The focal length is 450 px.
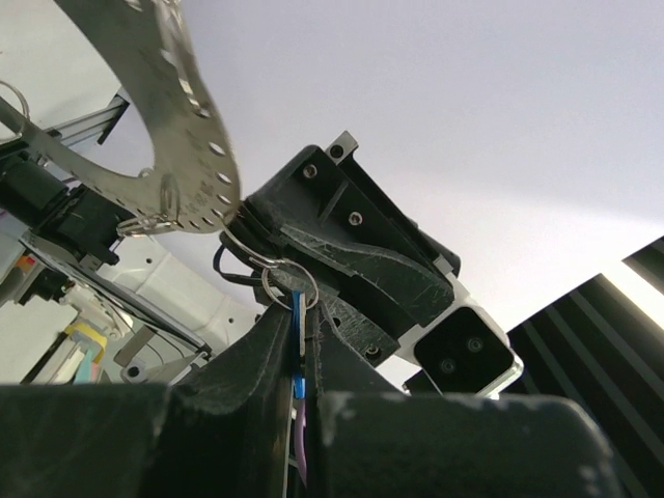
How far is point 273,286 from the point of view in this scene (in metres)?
0.164

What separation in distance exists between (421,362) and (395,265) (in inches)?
2.90

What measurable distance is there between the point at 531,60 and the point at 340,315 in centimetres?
69.7

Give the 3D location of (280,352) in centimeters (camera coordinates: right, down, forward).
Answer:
(-1.1, 2.3, 9.7)

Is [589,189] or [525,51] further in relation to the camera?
[589,189]

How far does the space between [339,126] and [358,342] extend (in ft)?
1.990

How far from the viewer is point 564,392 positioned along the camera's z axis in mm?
2237

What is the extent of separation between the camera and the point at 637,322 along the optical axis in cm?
214.1

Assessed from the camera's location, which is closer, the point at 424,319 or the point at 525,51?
the point at 424,319

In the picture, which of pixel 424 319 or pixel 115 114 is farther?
pixel 115 114

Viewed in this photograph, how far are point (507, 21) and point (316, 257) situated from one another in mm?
698

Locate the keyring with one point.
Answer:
(169,197)

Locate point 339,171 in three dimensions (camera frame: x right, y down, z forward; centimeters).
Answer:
(0.3, -3.5, 20.3)

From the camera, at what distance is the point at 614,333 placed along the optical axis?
2196mm

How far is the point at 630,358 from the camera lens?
2.077 metres

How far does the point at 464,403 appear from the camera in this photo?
3.3 centimetres

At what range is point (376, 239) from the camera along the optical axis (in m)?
0.208

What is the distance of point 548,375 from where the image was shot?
236.5 centimetres
